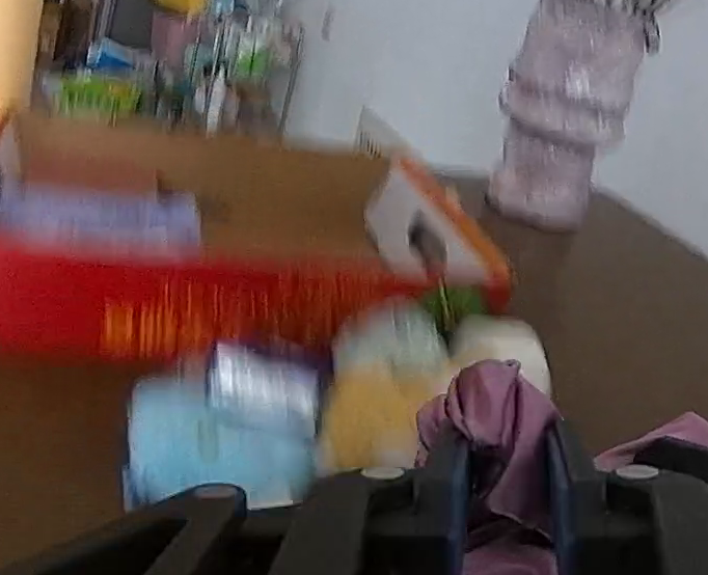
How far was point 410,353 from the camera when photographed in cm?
38.4

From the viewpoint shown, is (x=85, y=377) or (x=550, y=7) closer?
(x=85, y=377)

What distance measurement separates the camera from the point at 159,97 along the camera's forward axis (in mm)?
2635

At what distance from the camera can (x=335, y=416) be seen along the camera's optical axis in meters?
0.344

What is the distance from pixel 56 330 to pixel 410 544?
33.8 cm

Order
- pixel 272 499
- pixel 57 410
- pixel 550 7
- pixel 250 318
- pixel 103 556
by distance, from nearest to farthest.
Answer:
pixel 103 556
pixel 272 499
pixel 57 410
pixel 250 318
pixel 550 7

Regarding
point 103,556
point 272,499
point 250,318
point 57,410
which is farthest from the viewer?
point 250,318

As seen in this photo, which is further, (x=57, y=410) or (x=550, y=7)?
(x=550, y=7)

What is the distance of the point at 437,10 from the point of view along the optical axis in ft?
4.828

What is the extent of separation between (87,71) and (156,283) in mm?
2683

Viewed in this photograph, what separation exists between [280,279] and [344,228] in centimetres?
24.3

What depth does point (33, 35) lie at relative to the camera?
1.788ft

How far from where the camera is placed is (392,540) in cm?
9.3

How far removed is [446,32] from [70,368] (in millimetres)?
1214

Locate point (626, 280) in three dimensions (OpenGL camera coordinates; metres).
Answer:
(0.251, 0.005, -0.689)

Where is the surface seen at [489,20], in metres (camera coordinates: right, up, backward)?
(0.228, 0.472, -1.299)

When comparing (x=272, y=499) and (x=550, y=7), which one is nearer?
(x=272, y=499)

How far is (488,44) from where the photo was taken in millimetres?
1298

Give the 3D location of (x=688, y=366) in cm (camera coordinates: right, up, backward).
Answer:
(25.2, -6.3, -55.0)

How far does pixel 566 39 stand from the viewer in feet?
2.309

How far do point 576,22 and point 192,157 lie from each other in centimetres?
38.5

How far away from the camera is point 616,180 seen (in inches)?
38.57

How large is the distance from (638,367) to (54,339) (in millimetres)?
392
